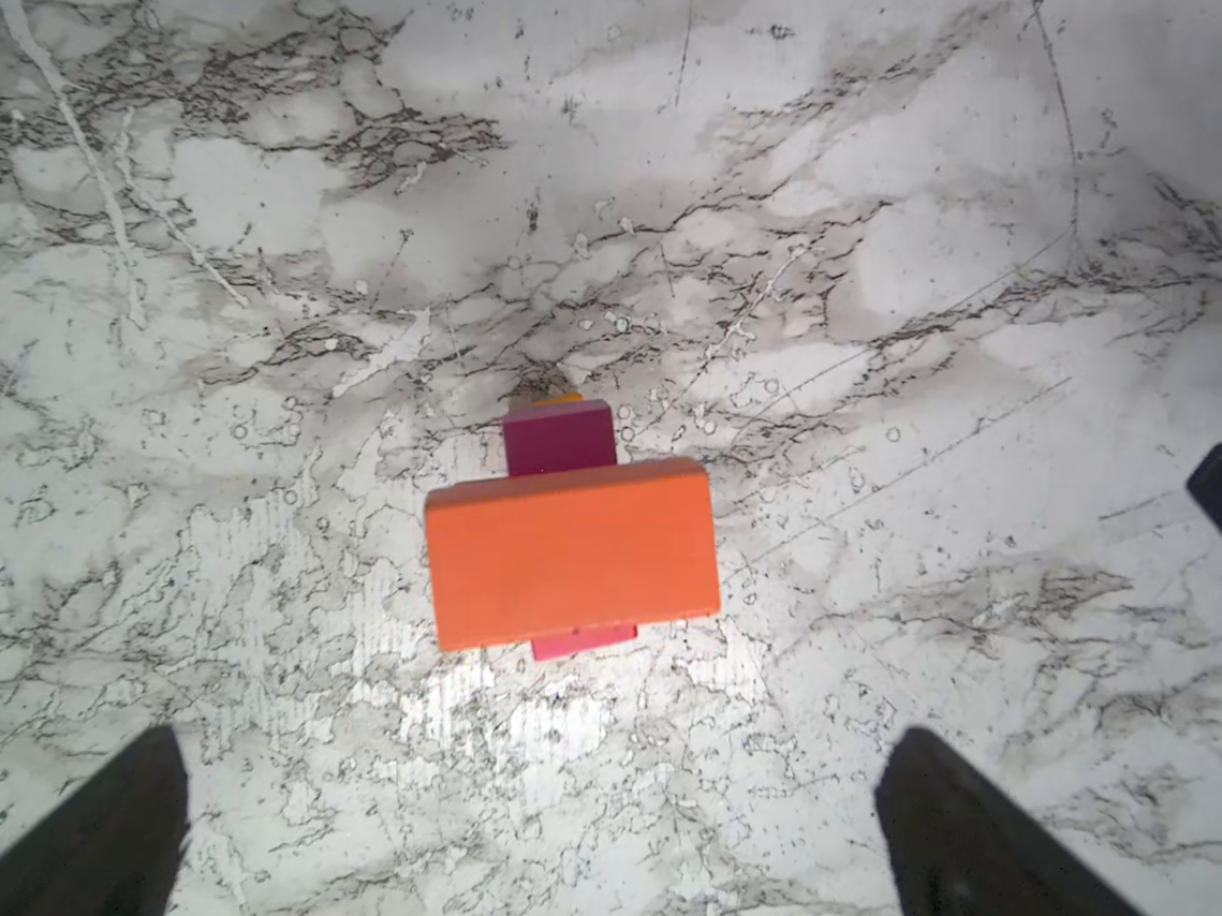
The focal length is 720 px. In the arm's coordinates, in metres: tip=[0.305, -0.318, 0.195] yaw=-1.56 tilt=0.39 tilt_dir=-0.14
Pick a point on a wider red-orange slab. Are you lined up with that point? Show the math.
Wider red-orange slab: pixel (568, 549)
Spot straight below the gripper: (506, 598)
Offset right in the picture: about 0.012 m
Offset up in the picture: about 0.010 m
Picture right, in the arm's axes = (cos(yaw), sin(yaw)) = (cos(-1.56), sin(-1.56)) = (0.011, -1.000)
Picture up, in the arm's axes = (-sin(yaw), cos(yaw)) = (1.000, 0.011)
Move = offset right * picture right + offset up * picture up = 0.012 * (0.011, -1.000) + 0.010 * (1.000, 0.011) = (0.010, -0.012) m
Goal = tip + move = (0.305, -0.318) + (0.010, -0.012) = (0.315, -0.330) m
Distance to move = sqrt(0.010^2 + (-0.012)^2) = 0.016 m
Lined up (within 0.02 m)? 0.016 < 0.02, so yes
